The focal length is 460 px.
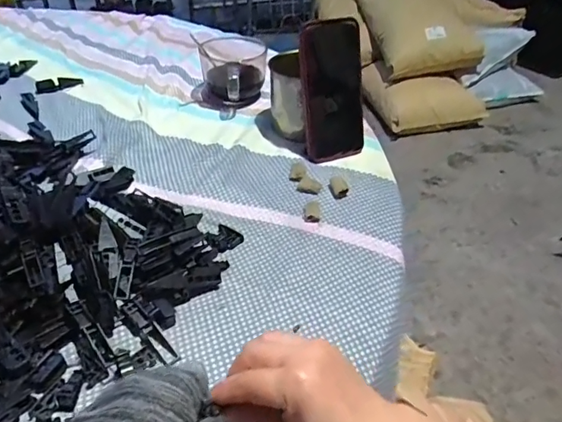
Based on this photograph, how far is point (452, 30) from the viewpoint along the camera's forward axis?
88.24 inches

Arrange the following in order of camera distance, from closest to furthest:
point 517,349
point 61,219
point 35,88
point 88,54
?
1. point 61,219
2. point 35,88
3. point 88,54
4. point 517,349

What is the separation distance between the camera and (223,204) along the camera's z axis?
0.51m

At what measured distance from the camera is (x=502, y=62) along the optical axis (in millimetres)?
2423

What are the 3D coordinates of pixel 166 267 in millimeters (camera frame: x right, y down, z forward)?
(-101, 49, 409)

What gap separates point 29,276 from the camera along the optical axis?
1.200ft

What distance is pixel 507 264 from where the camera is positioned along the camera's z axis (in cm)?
162.1

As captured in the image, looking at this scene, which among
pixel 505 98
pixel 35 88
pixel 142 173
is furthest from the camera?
pixel 505 98

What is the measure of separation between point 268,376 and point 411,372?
0.86 meters

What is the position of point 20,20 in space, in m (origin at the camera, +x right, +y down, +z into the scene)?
(-0.537, -0.392, 0.957)

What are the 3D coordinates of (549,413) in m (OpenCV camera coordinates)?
(0.674, 0.510, 1.168)

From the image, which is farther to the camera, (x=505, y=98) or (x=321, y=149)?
(x=505, y=98)

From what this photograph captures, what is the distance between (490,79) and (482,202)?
0.97 m

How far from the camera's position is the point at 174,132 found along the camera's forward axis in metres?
0.62

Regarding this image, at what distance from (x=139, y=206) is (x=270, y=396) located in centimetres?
26.3

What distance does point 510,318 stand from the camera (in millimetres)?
1398

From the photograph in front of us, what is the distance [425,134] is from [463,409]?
4.546 feet

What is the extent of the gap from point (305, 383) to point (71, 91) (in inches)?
24.23

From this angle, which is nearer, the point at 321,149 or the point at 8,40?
the point at 321,149

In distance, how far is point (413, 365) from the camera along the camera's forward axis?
1.04m

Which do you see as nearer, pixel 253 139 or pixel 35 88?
pixel 253 139

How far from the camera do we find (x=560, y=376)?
1.27 m

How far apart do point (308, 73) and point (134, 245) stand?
0.905ft
